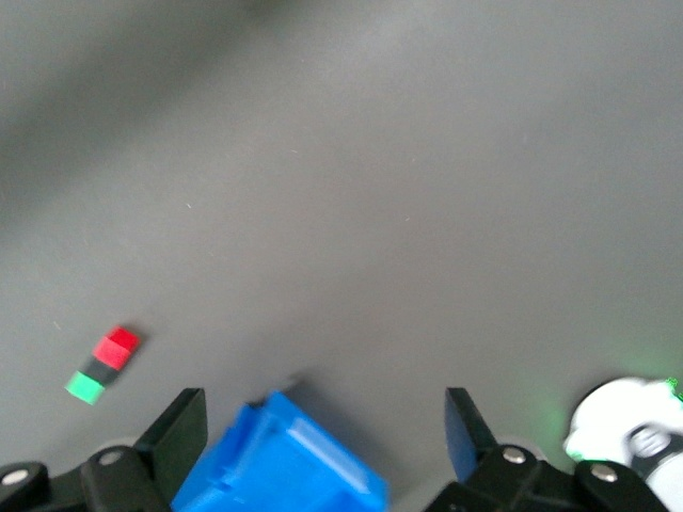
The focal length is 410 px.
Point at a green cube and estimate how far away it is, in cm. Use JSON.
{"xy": [81, 386], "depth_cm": 59.3}
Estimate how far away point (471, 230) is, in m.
0.585
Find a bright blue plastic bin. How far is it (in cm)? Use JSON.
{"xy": [275, 463], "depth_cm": 65.3}
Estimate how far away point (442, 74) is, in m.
0.522
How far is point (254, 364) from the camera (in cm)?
61.6
